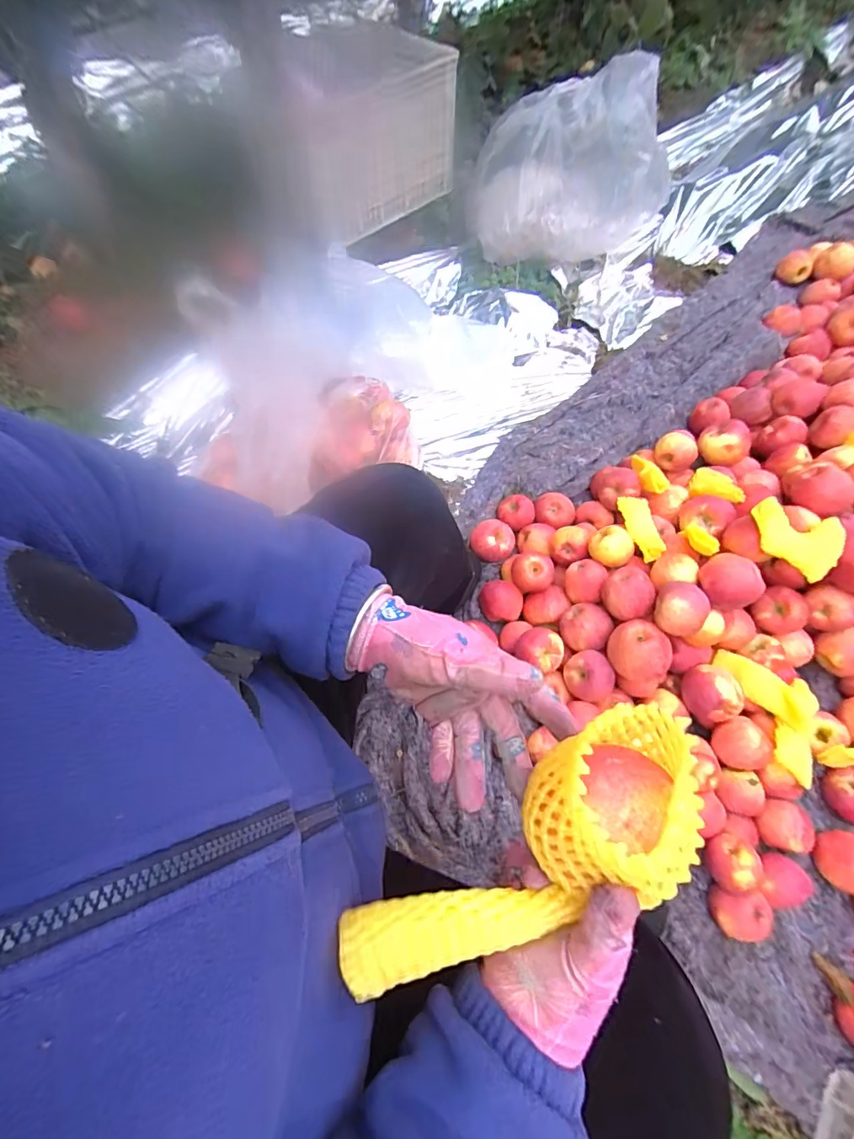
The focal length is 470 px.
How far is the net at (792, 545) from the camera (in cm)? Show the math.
Edges: (750, 514), (845, 545)
Physical span ≈ 15.7 cm
Apparent span = √((845 − 750)² + (545 − 514)²) = 100 px
Distance from the camera = focal length × physical span ÷ apparent span = 470 × 15.7 ÷ 100 = 73.8 cm
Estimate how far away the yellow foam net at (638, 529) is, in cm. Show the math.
Edges: (627, 496), (655, 561)
Physical span ≈ 12.4 cm
Apparent span = √((655 − 627)² + (561 − 496)²) = 71 px
Distance from the camera = focal length × physical span ÷ apparent span = 470 × 12.4 ÷ 71 = 82.1 cm
